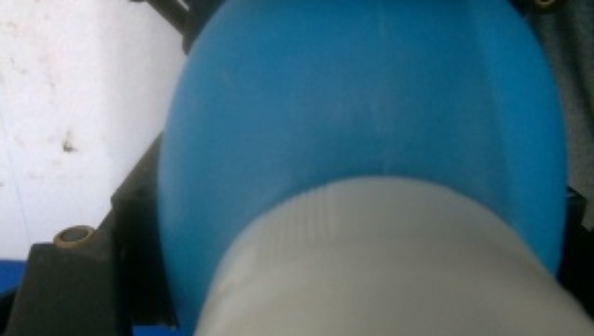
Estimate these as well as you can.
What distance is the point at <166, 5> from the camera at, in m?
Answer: 0.111 m from the camera.
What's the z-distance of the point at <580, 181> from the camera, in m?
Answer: It's 0.363 m away.
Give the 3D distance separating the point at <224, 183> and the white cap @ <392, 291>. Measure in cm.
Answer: It's about 3.8 cm.
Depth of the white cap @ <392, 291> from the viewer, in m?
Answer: I'd estimate 0.056 m.
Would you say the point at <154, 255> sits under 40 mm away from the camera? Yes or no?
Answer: No
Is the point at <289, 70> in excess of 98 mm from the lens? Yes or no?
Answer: No
